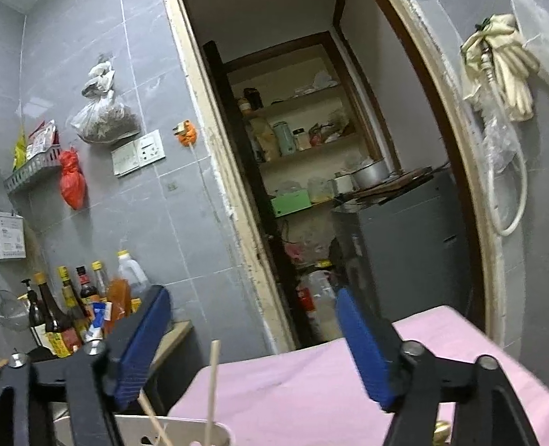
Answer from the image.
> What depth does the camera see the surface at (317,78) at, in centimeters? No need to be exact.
190 centimeters
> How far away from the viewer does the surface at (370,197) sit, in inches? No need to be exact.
51 inches
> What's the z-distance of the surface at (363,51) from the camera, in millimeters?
1511 millimeters
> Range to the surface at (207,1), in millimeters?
1195 millimeters
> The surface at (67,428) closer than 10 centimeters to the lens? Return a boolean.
false
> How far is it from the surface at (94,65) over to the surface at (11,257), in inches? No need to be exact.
27 inches
